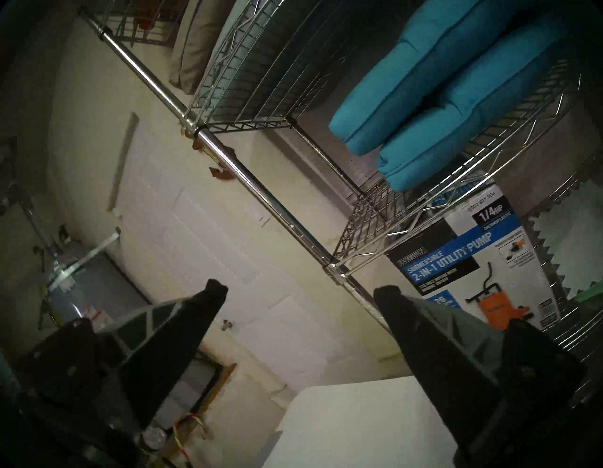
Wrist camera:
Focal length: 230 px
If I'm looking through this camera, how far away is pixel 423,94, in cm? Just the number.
30.2
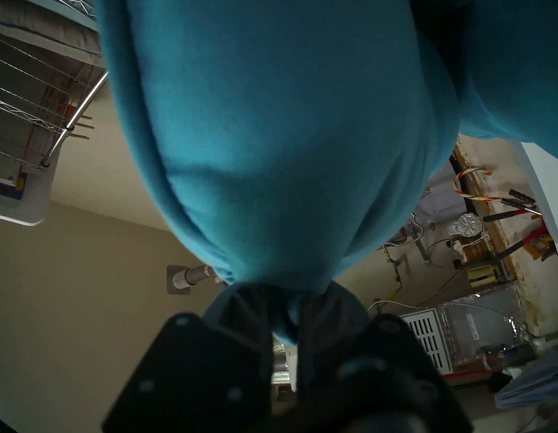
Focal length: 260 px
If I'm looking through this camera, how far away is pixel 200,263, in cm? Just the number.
288.6
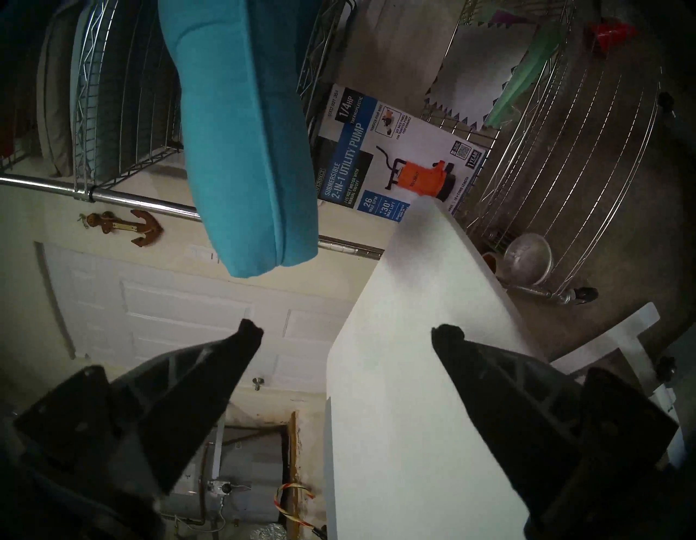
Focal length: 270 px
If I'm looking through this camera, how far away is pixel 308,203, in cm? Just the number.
18.7
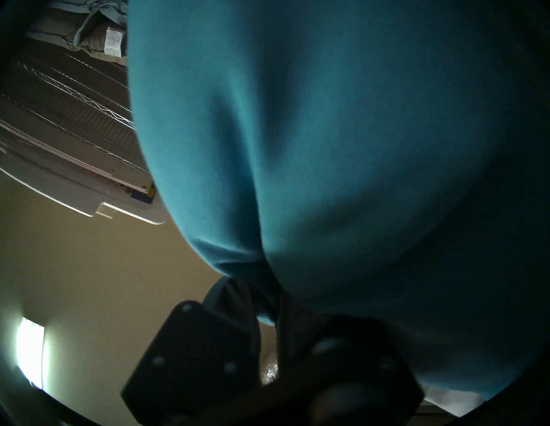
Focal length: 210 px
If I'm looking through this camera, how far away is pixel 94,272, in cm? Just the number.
132.6
